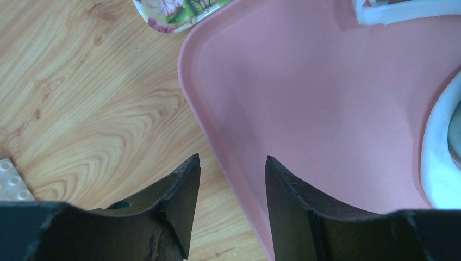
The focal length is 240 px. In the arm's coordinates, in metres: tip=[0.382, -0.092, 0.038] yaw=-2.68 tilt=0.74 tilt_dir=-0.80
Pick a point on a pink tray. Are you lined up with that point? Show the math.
Pink tray: at (312, 88)
Going straight down, the gripper lands at: (240, 151)
Error right in the image ≈ 0.047 m
Error up in the image ≈ 0.046 m
Image right, in the arm's axes = (cos(yaw), sin(yaw)) = (cos(-2.68), sin(-2.68)) = (-0.895, -0.445)
Image up, in the arm's axes = (-sin(yaw), cos(yaw)) = (0.445, -0.895)
Move = error right × image right + error up × image up = 0.047 × (-0.895, -0.445) + 0.046 × (0.445, -0.895) = (-0.022, -0.062) m
Target = tip + move = (0.382, -0.092) + (-0.022, -0.062) = (0.360, -0.154) m
Distance to move = √((-0.022)² + (-0.062)²) = 0.066 m
Lined up (within 0.02 m)? 0.066 ≥ 0.02, so no
